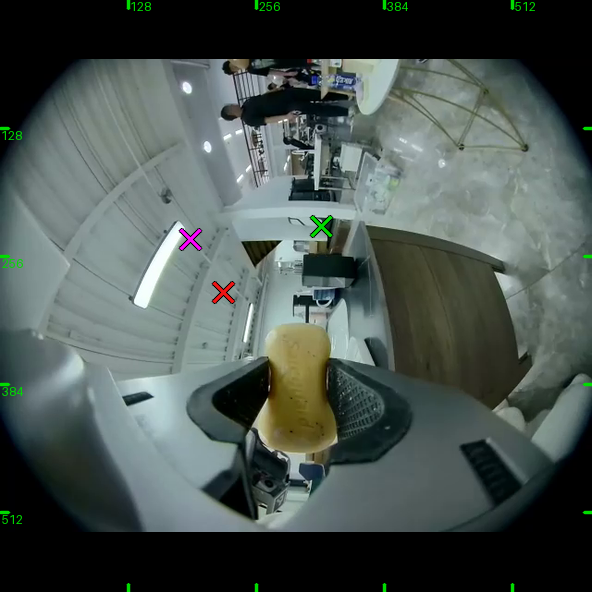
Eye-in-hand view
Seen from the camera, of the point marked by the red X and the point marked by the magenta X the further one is the point marked by the red X.
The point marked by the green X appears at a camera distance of 10 feet.
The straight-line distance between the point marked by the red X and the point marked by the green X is 9 feet.
